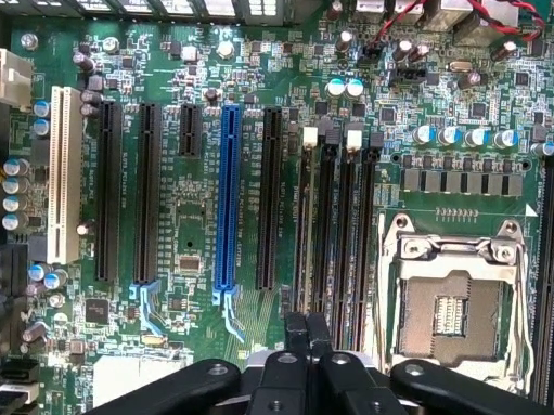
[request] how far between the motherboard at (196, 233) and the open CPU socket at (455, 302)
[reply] Roughly 13.6 centimetres in a straight line.
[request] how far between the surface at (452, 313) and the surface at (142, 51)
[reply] Roughly 20.6 centimetres in a straight line.
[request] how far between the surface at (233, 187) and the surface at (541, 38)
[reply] Roughly 17.1 centimetres in a straight line.
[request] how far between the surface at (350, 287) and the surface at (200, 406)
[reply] Roughly 13.3 centimetres in a straight line.
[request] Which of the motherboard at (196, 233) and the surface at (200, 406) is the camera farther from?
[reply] The motherboard at (196, 233) is deeper.
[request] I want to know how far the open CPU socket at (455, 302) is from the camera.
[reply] 21.7 centimetres, roughly.
